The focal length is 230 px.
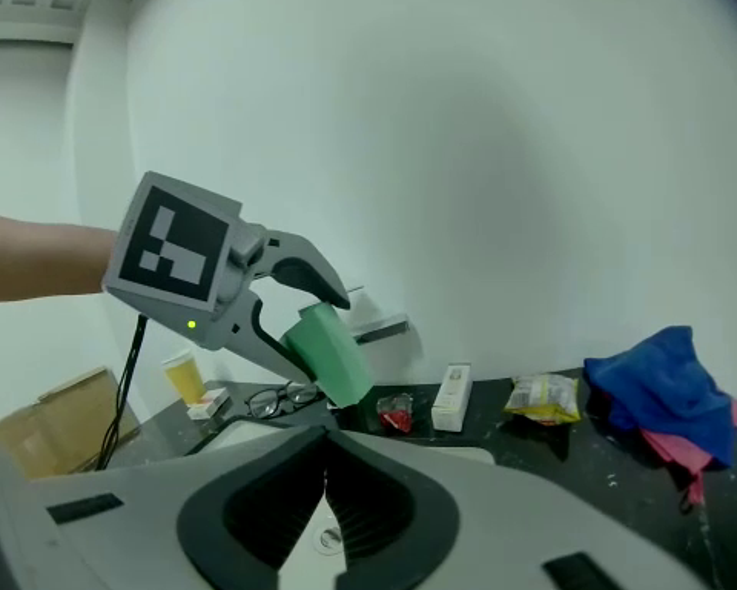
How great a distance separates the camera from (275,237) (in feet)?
0.585

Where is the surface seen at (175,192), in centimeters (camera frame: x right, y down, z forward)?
(-9.6, -5.6, 8.9)

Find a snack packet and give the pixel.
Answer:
(548,395)

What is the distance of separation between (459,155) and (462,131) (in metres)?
0.033

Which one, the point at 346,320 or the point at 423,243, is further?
the point at 346,320

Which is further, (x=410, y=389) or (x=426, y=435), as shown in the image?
(x=410, y=389)

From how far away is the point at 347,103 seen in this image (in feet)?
0.944

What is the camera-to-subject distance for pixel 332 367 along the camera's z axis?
0.200 metres

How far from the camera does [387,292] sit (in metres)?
0.346

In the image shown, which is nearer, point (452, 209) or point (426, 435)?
point (426, 435)

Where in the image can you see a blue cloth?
(660, 380)

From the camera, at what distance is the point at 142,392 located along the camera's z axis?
1.333ft

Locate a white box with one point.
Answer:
(450, 392)

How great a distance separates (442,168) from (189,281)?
0.307m

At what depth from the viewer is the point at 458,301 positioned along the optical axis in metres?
0.318

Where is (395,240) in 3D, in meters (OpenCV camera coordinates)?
(0.038, -0.076, 0.325)

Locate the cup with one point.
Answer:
[327,352]

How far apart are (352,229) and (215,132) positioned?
1.205 feet

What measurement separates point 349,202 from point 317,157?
8.9 cm

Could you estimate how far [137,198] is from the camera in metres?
0.073

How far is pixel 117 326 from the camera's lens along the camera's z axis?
15.15 inches
